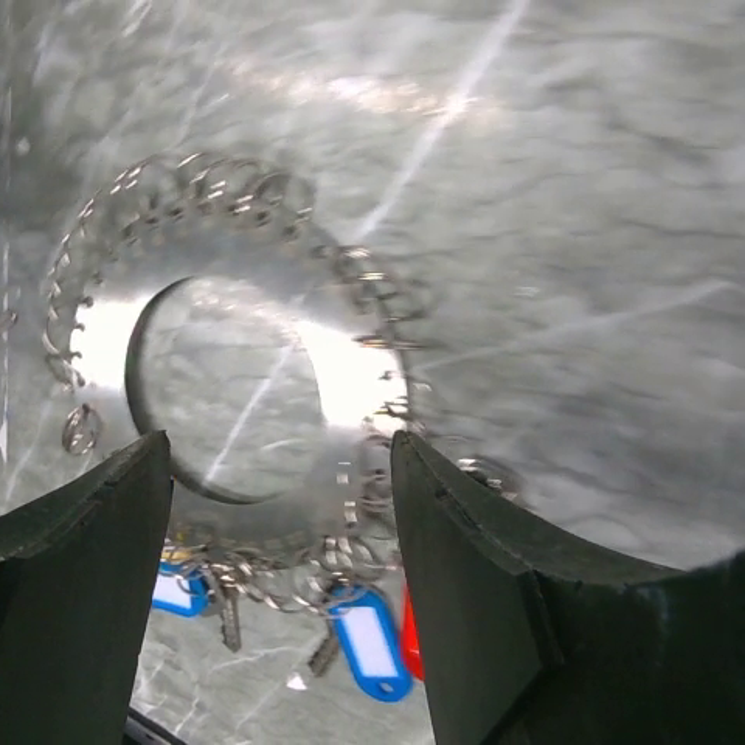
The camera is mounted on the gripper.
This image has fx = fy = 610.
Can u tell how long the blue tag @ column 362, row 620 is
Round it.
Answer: My estimate is 4 cm.
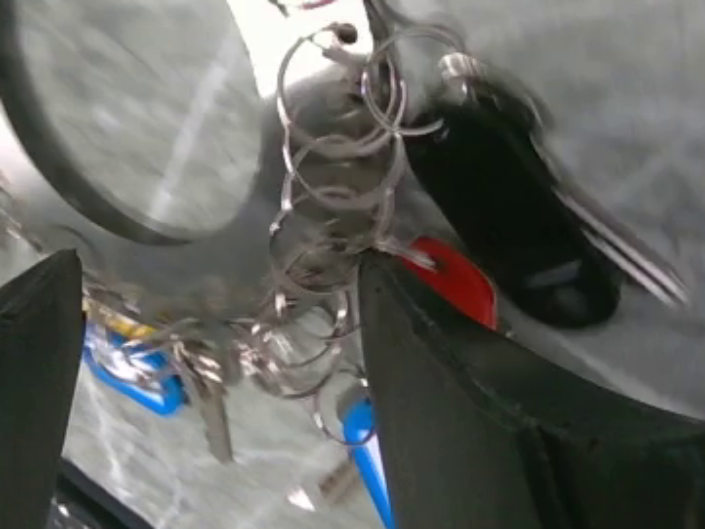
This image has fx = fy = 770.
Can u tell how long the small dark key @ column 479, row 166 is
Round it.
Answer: My estimate is 5 cm.
